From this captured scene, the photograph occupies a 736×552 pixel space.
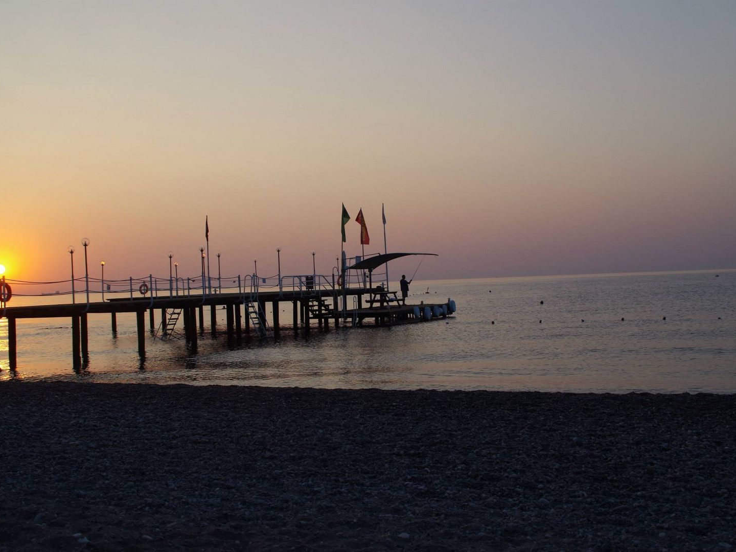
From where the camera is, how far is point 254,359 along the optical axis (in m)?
28.4

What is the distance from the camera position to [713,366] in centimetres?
2311

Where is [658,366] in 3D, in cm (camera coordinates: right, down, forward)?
(984, 306, 2357)

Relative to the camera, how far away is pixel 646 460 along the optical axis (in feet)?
28.0

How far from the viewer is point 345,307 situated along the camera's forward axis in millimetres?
44336

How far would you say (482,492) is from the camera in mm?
7256

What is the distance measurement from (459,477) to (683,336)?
30365 millimetres

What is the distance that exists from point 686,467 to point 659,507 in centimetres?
167

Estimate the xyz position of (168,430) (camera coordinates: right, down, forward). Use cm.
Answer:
(-306, 237, 1062)

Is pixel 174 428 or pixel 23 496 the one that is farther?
pixel 174 428

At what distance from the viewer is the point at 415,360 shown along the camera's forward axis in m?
26.8

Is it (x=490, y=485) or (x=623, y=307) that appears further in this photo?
(x=623, y=307)

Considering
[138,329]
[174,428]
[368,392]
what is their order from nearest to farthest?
[174,428], [368,392], [138,329]

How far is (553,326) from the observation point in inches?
1817

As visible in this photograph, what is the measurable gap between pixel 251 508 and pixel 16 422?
20.5 feet

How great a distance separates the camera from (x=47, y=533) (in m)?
5.77

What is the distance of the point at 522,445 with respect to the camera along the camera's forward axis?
30.8 feet

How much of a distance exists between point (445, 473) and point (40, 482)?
446 centimetres

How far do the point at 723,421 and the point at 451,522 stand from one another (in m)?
6.87

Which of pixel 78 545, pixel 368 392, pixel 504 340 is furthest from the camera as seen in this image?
pixel 504 340

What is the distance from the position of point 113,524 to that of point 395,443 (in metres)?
4.32

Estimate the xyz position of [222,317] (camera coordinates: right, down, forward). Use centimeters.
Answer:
(-1541, 437, 7348)

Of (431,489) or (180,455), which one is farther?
(180,455)
